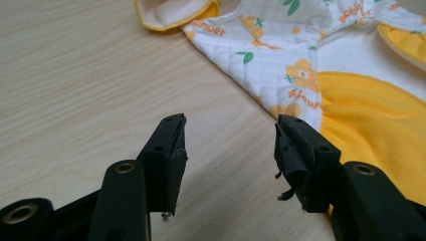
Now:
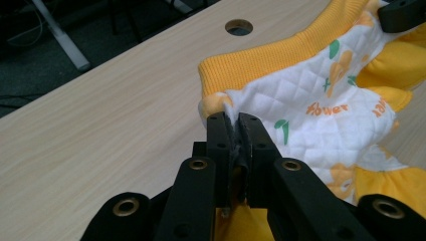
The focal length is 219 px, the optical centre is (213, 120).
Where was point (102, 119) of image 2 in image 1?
out of view
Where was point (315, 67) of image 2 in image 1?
out of view
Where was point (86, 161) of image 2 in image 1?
out of view
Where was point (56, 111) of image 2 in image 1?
out of view
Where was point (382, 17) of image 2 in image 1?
out of view
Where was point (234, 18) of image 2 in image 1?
out of view
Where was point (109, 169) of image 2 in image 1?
out of view
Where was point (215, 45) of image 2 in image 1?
out of view
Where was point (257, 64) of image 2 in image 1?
out of view
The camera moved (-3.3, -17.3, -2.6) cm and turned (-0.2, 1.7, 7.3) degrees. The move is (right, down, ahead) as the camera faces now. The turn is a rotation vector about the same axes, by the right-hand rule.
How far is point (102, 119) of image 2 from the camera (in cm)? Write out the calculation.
In image 1: out of view, so can't triangulate
Estimated depth ≈ 28.0 cm
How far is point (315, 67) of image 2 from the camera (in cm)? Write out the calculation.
In image 1: out of view, so can't triangulate
Estimated depth ≈ 10.7 cm
